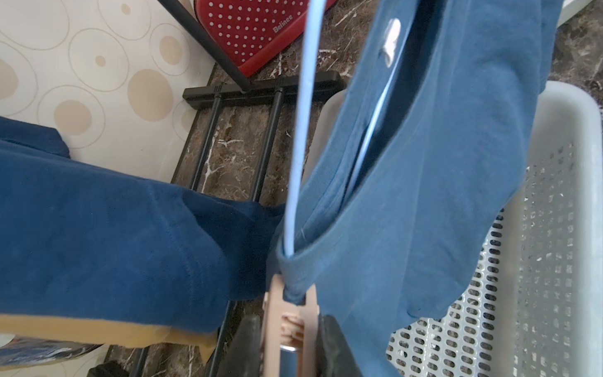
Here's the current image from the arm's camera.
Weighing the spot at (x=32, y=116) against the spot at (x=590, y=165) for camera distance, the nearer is the spot at (x=590, y=165).
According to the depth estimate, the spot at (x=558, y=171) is 27.2cm from the camera.
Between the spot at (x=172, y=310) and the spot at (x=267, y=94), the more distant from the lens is the spot at (x=267, y=94).
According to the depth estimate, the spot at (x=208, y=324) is 16.2cm from the camera.
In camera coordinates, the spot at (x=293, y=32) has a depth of 55.0cm.
